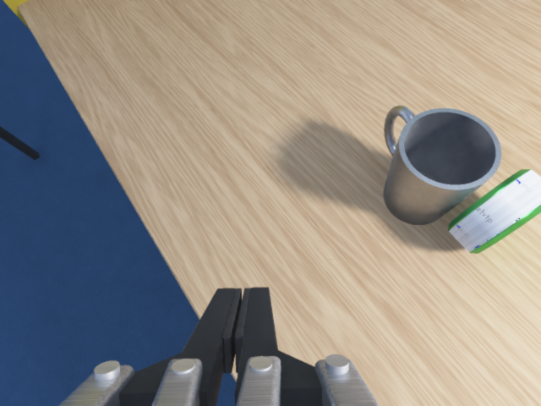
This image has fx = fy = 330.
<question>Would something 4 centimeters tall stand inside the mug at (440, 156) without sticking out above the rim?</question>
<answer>Yes.</answer>
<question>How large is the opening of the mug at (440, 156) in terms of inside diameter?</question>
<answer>7 centimeters.</answer>
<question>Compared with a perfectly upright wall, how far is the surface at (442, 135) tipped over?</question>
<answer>3 degrees.</answer>
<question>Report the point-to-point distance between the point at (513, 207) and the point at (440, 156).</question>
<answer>9 centimeters.</answer>
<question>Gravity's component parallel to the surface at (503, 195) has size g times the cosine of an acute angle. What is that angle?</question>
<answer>71 degrees.</answer>
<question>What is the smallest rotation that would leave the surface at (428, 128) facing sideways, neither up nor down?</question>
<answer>2 degrees.</answer>
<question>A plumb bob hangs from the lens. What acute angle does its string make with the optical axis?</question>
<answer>24 degrees.</answer>
